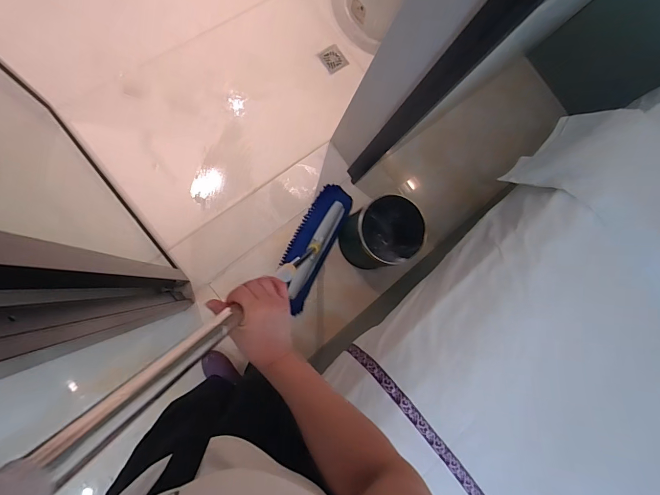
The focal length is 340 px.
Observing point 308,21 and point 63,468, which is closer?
point 63,468

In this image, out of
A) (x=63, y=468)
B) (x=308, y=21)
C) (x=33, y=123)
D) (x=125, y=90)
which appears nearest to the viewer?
(x=63, y=468)

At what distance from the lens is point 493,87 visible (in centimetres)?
138.0

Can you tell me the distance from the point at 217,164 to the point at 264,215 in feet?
0.819

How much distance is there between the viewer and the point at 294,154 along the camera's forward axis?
4.222 feet

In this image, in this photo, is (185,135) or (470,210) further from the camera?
(470,210)

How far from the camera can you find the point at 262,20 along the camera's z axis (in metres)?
1.329

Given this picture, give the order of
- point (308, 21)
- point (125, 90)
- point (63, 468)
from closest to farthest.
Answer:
point (63, 468) < point (125, 90) < point (308, 21)

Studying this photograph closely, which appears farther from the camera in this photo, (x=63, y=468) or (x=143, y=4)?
(x=143, y=4)

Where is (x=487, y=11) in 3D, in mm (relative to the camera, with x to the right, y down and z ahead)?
(246, -371, 539)

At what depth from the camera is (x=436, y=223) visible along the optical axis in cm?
145.8

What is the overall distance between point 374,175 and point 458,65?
66.6 centimetres

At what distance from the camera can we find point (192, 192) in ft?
3.998

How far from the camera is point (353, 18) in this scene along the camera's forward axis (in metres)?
1.324

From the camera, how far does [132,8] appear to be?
1.268m

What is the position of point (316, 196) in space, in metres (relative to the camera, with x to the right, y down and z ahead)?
(-0.051, -0.187, 1.270)

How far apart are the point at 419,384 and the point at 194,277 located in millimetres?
797

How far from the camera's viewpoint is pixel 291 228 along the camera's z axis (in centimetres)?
124.3

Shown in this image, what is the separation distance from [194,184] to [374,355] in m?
0.852

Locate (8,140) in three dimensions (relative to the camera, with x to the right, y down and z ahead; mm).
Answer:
(-1020, -339, 1090)

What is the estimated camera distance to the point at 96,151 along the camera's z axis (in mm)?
1148

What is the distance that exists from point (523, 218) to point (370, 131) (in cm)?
49.7

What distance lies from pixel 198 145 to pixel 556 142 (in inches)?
46.94
